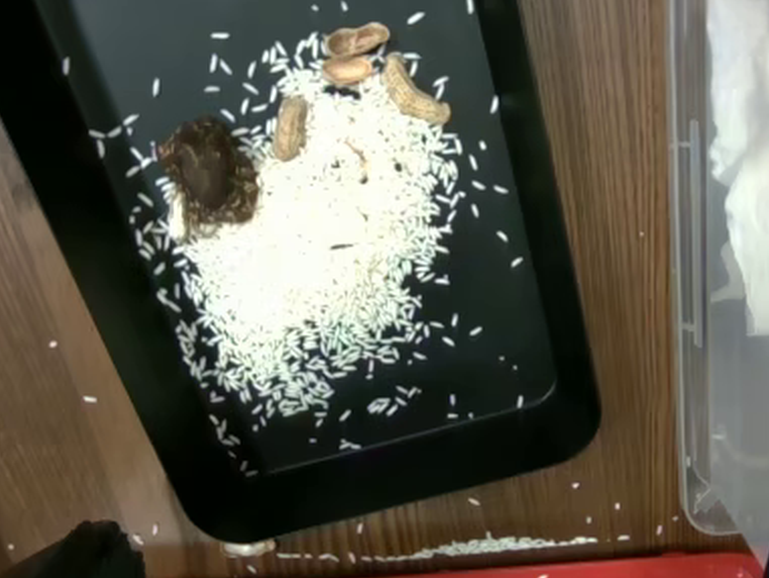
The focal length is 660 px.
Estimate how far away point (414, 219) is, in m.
0.288
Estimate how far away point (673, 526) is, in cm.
35.3
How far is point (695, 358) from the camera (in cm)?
31.7
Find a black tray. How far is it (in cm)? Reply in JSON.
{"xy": [126, 21], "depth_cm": 25.7}
